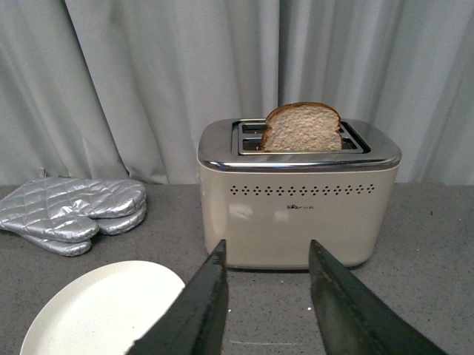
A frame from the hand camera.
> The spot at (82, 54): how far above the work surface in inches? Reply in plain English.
It's 11 in up.
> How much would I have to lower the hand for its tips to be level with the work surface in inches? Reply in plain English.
The tips are 10 in up.
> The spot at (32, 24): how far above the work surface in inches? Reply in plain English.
Its height is 12 in.
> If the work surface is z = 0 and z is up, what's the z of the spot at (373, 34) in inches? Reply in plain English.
It's 12 in up.
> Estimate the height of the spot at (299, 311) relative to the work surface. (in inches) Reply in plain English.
Its height is 0 in.
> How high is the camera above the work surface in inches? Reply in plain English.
The camera is at 13 in.
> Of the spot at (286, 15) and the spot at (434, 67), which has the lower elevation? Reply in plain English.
It's the spot at (434, 67).
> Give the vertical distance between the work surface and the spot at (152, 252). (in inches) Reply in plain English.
Its height is 0 in.
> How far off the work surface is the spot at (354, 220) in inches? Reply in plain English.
Its height is 4 in.
